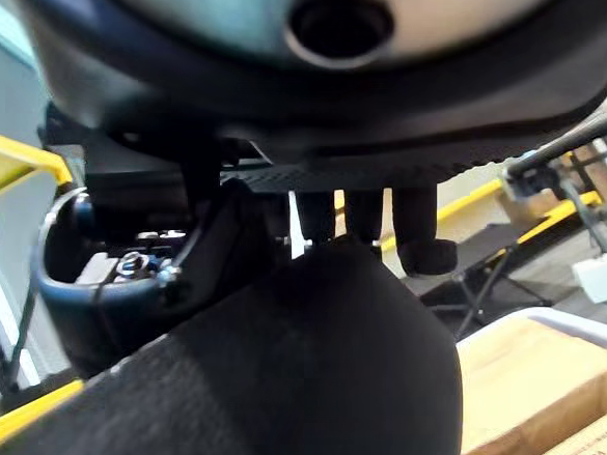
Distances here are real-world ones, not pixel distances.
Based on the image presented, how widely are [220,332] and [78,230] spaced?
35 mm

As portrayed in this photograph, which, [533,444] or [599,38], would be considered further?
[533,444]

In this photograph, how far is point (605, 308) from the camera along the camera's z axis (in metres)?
1.079

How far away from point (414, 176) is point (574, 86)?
0.034 metres

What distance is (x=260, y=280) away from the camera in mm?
62

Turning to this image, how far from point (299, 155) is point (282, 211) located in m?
0.049

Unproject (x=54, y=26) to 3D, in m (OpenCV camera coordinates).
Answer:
(-0.035, -0.028, 0.045)

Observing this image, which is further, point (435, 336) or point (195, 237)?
point (435, 336)

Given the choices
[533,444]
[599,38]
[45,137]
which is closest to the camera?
[599,38]

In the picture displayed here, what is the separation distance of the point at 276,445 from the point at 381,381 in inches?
0.91

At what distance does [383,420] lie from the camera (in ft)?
0.193

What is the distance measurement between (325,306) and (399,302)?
0.074 feet

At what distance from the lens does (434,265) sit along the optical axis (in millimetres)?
124

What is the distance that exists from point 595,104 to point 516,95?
1.9cm

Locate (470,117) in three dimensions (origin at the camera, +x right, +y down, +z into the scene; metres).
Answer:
(0.028, -0.019, 0.053)

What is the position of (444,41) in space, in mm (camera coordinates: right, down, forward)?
(20, -27, 46)

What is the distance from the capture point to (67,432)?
0.144ft

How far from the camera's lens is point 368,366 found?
0.202 ft

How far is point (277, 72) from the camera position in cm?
5.0

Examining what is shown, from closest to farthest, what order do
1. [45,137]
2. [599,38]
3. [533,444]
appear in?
1. [599,38]
2. [45,137]
3. [533,444]

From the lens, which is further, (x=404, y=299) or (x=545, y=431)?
(x=545, y=431)

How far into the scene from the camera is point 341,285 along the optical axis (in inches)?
2.69

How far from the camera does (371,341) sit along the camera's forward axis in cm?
6.5
